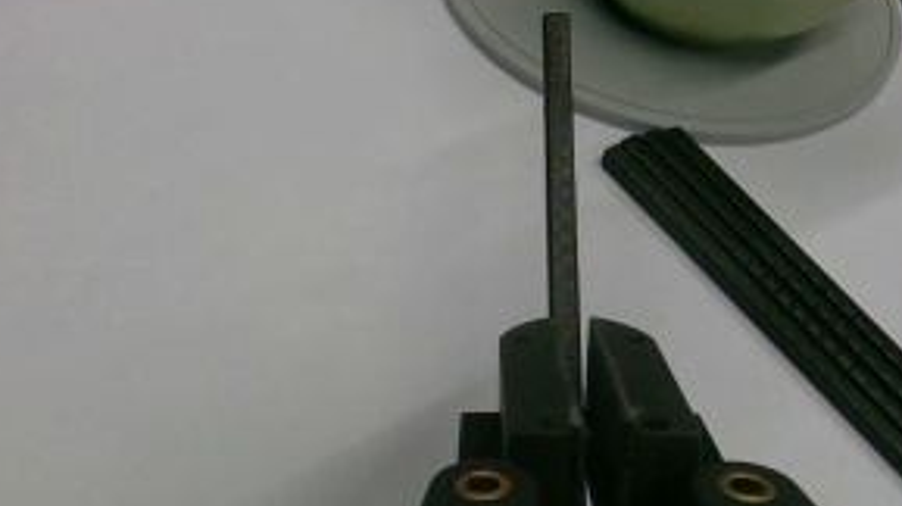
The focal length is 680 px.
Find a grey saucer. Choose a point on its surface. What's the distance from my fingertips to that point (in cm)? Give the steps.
Where the fingertips would meet: at (573, 370), depth ≈ 11.2 cm
Grey saucer: at (766, 92), depth ≈ 20.2 cm
Ahead = object depth − fingertip depth = 20.2 − 11.2 = 9.0 cm
Right of the fingertips ≈ 6.7 cm
Down from the fingertips ≈ -7.8 cm
Total distance = √(ahead² + right² + down²) = √(9.0² + 6.7² + (-7.8)²) = 13.7 cm
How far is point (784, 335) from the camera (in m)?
0.159
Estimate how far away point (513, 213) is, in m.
0.174
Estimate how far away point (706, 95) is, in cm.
19.9
